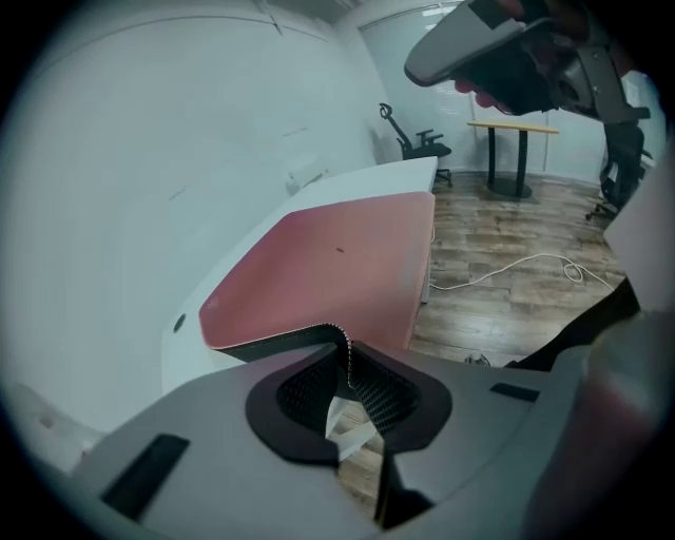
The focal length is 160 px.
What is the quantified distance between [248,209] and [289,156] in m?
0.440

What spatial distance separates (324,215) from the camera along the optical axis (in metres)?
0.359

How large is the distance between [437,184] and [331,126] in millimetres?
1395

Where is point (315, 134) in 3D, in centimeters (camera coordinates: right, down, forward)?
(-16.3, -99.1, 95.4)

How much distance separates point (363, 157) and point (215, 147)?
4.739ft

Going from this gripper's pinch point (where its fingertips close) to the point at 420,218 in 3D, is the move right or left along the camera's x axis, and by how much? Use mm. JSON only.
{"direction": "right", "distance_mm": 115}

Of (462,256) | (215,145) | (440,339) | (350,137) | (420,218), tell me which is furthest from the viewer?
(350,137)

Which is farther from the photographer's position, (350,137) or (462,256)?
(350,137)

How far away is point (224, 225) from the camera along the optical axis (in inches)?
23.48

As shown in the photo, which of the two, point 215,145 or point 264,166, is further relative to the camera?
point 264,166

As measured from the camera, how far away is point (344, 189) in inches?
18.08

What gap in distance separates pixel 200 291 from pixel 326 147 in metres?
1.256

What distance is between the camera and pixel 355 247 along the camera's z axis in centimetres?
23.1

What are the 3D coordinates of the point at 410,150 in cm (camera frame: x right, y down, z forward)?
(82.6, -136.0, 147.0)

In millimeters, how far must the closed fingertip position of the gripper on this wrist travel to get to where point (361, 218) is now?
226

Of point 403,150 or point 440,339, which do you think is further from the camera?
point 403,150

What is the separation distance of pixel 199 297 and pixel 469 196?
2128 mm

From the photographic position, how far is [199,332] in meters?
0.261

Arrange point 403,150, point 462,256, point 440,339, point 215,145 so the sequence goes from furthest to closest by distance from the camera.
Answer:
1. point 403,150
2. point 462,256
3. point 440,339
4. point 215,145

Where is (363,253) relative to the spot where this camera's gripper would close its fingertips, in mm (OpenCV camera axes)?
(26, -75, 105)

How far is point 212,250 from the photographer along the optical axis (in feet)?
1.859

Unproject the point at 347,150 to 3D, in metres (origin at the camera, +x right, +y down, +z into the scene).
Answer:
(0.087, -1.107, 1.272)

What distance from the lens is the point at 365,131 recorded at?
1507mm

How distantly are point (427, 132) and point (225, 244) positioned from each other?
2.431 metres

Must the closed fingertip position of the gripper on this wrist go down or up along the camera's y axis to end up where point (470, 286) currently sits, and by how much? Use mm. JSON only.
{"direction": "down", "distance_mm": 45}

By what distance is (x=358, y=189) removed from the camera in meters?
0.414

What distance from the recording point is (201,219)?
51.7 cm
